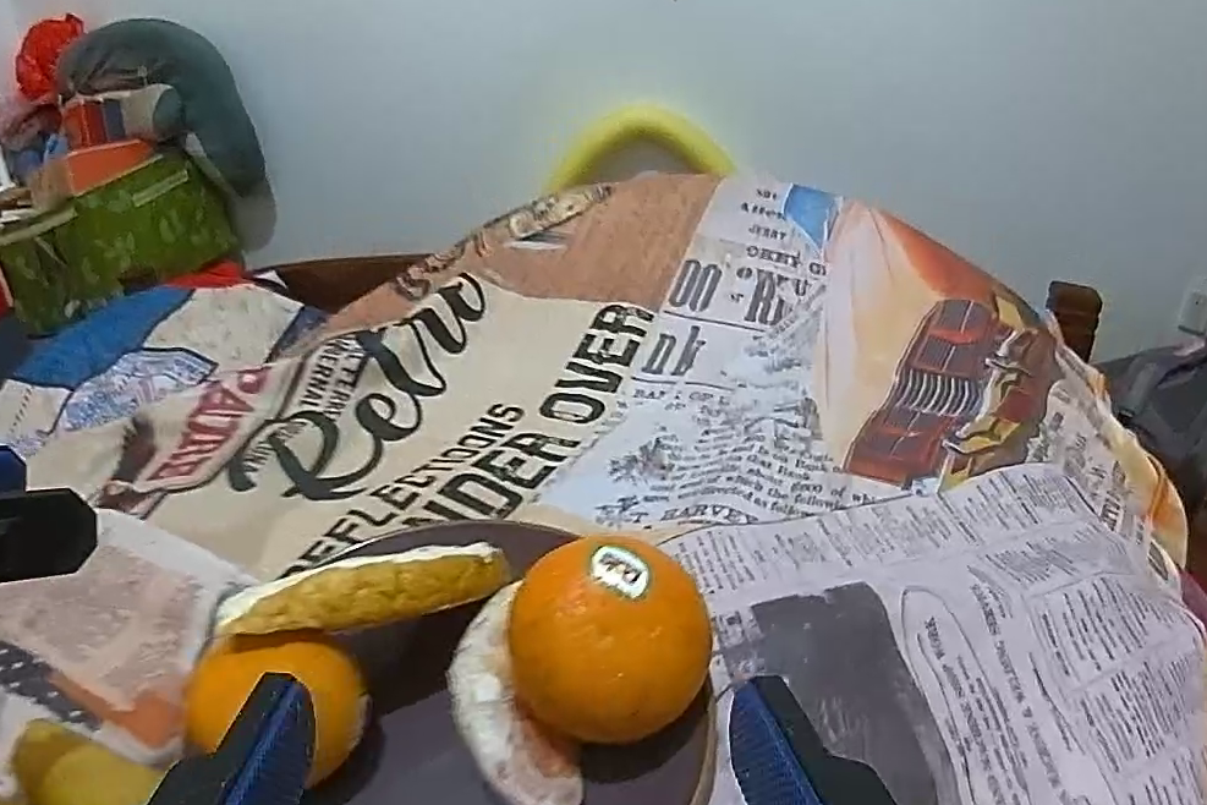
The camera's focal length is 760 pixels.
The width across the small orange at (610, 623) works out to 6.3 centimeters.
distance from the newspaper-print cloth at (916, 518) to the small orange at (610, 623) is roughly 19.6 centimeters
